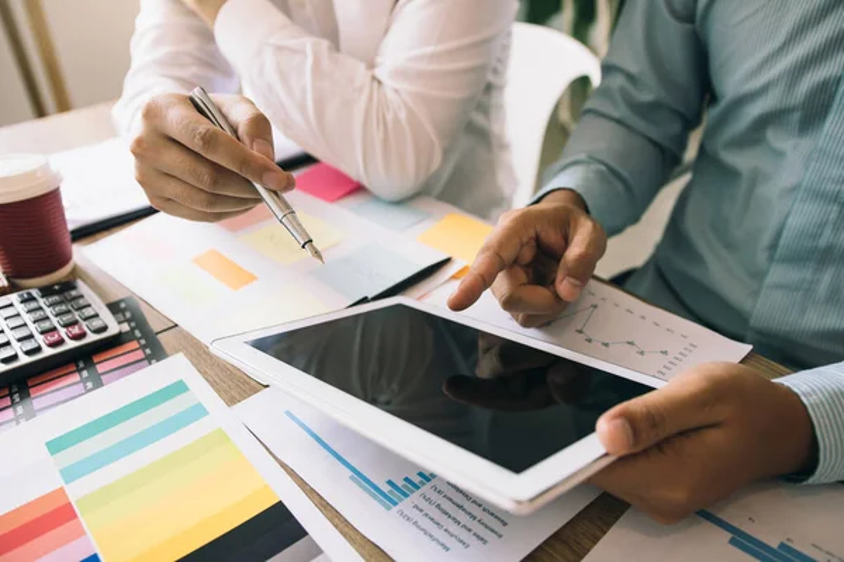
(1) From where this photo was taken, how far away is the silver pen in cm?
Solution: 53.1 cm.
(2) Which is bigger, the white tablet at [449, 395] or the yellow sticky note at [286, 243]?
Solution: The white tablet.
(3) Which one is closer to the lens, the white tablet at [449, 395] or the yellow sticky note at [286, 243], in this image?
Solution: The white tablet.
